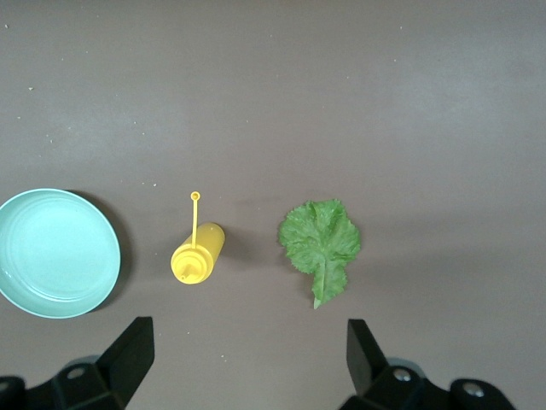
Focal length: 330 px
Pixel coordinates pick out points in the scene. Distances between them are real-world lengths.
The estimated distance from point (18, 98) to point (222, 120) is 29.9 centimetres.
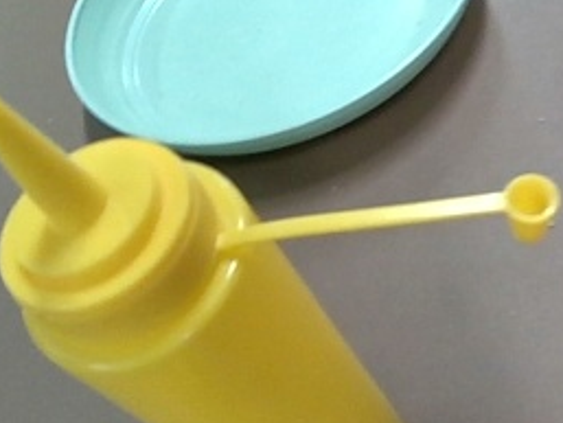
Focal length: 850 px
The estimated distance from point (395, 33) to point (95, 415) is 20.1 centimetres.
